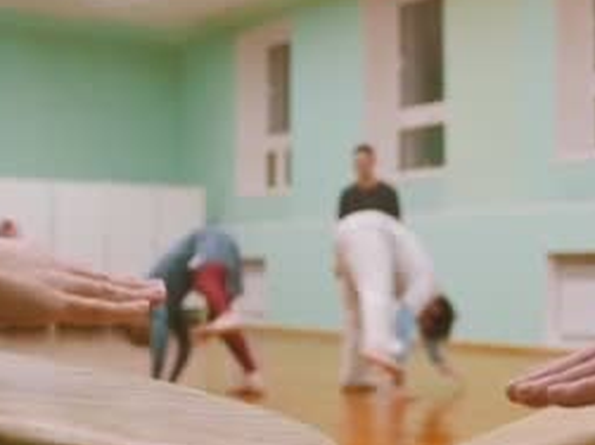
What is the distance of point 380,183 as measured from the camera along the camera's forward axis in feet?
17.6

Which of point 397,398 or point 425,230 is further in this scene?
point 425,230

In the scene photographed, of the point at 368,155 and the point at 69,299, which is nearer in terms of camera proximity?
the point at 69,299

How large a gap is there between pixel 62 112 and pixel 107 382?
9.48m

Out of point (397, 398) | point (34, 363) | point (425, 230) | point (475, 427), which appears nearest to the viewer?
point (34, 363)

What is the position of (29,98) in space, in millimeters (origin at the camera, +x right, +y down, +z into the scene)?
(-2722, -1264, 9919)

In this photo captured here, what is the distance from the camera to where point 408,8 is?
24.9 ft

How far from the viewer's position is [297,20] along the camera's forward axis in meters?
8.57

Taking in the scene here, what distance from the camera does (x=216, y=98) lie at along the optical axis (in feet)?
32.6

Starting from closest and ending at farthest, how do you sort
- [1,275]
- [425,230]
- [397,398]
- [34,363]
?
[1,275], [34,363], [397,398], [425,230]

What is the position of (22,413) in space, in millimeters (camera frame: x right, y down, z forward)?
(-202, 141, 705)

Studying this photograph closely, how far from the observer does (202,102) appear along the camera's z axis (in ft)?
33.5

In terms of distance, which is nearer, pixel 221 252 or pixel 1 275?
pixel 1 275

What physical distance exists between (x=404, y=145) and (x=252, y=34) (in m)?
2.48

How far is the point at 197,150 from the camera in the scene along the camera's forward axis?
10317 mm

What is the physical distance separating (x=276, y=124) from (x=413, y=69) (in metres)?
2.22

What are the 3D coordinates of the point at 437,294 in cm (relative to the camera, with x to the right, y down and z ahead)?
(65, 34, 436)

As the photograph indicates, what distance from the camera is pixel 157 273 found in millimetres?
3893

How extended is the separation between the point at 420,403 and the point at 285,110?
5982mm

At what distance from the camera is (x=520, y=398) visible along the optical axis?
72 cm

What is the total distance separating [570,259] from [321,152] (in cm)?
306

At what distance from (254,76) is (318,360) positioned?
4251mm

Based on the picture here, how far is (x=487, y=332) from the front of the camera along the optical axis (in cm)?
626
